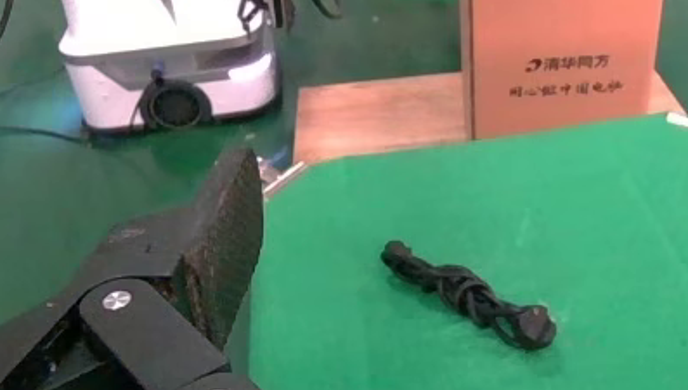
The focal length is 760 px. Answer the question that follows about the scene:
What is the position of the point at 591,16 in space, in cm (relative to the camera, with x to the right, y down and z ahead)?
(30.1, -21.7, 87.5)

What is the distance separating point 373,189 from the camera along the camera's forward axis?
2.986 ft

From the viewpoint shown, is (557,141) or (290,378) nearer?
(290,378)

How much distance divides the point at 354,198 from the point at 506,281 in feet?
0.714

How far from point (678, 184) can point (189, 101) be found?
68.8cm

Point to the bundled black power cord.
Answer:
(468, 292)

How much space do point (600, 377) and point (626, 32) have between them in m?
0.444

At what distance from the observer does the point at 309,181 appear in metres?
0.933

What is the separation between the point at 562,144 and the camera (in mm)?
931

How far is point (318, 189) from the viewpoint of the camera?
92.0cm

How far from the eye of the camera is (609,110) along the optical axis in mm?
961

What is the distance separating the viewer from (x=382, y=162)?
3.123 ft

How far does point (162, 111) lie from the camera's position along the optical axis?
1.139 metres

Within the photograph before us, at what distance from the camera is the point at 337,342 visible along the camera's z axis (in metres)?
0.747

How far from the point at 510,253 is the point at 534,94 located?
244 millimetres

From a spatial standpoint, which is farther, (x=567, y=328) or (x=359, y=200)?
(x=359, y=200)

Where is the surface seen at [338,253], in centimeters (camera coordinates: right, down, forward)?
(-0.3, 6.3, 83.7)
